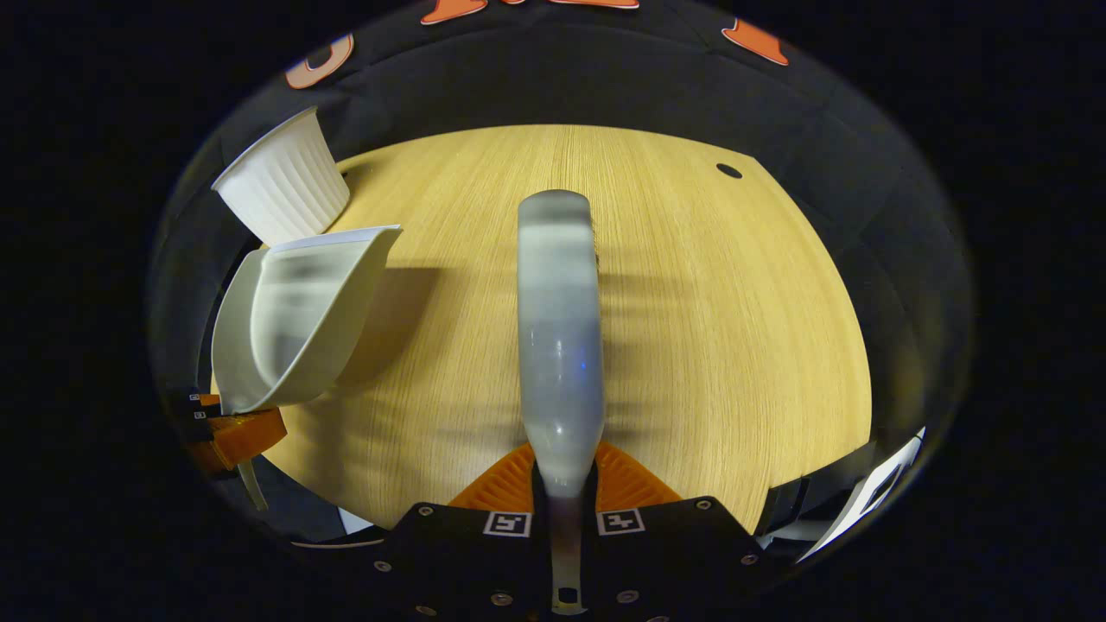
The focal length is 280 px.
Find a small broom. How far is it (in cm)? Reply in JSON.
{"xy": [558, 327], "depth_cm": 10.7}
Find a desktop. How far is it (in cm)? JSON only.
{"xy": [709, 327], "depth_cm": 18.9}
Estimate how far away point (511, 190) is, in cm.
26.8
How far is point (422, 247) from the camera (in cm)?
22.9
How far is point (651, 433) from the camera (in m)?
0.16
